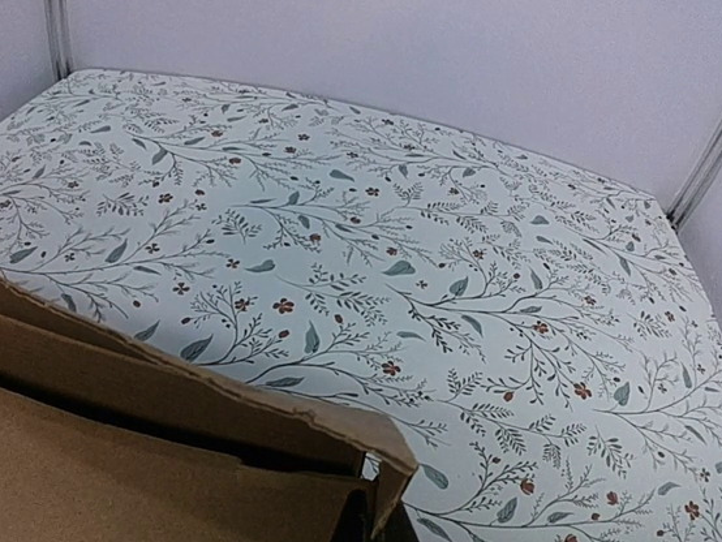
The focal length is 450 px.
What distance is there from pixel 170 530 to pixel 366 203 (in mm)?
420

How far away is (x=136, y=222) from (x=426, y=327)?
1.010 feet

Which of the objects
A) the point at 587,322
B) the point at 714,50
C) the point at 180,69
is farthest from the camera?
the point at 180,69

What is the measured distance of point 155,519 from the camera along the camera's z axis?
0.109 metres

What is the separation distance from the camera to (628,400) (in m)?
0.357

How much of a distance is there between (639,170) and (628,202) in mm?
78

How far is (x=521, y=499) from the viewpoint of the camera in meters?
0.282

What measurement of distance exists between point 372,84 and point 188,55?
31.9 cm

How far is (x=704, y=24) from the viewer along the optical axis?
457 millimetres

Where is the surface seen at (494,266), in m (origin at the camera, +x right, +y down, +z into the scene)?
(0.141, -0.005, 0.456)

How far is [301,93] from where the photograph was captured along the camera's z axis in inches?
26.79

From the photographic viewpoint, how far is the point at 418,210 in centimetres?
50.2

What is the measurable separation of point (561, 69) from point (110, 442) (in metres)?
0.694

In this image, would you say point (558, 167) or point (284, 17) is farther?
point (558, 167)

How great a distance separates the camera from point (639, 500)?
0.286 metres

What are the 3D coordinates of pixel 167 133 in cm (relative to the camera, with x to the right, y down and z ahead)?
(-26.1, -18.6, 54.2)

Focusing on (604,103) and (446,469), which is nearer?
(446,469)

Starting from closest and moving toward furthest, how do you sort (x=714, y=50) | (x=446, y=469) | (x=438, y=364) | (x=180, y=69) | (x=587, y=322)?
(x=446, y=469), (x=438, y=364), (x=587, y=322), (x=714, y=50), (x=180, y=69)

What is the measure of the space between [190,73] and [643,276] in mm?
771

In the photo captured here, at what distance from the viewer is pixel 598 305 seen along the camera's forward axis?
1.455ft

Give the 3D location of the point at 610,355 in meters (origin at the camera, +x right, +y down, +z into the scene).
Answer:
(0.252, 0.084, 0.395)

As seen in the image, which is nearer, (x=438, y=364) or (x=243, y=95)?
(x=438, y=364)

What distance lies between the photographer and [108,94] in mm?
608
